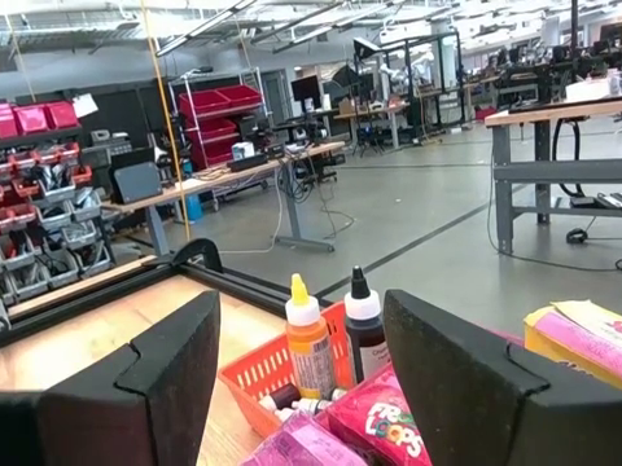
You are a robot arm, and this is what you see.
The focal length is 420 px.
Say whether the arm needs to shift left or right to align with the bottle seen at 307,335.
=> right
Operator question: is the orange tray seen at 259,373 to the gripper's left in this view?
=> yes
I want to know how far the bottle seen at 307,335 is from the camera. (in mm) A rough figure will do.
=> 338 mm
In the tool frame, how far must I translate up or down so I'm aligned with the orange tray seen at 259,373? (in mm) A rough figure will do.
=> down by 185 mm
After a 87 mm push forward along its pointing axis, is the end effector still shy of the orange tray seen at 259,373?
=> yes
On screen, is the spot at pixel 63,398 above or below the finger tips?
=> below
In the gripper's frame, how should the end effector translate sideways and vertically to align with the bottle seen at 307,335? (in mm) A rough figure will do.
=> right by 28 mm, down by 139 mm
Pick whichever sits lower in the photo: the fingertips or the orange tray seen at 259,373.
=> the orange tray seen at 259,373
